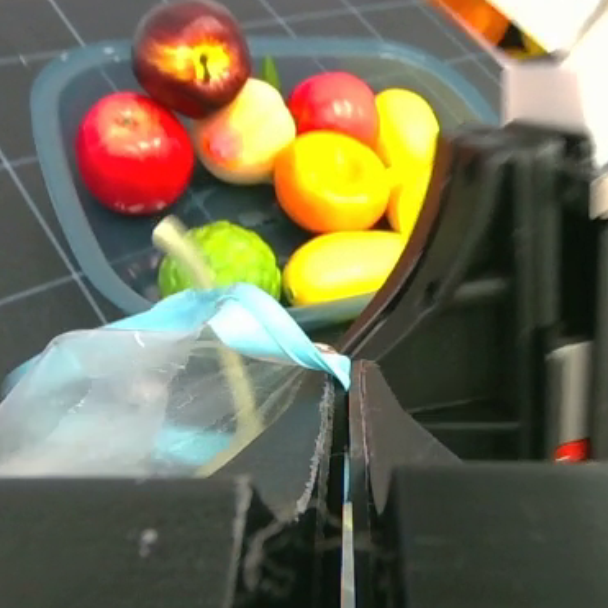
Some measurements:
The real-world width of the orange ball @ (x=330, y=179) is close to nine centimetres.
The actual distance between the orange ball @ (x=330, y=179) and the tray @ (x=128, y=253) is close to fifteen centimetres.
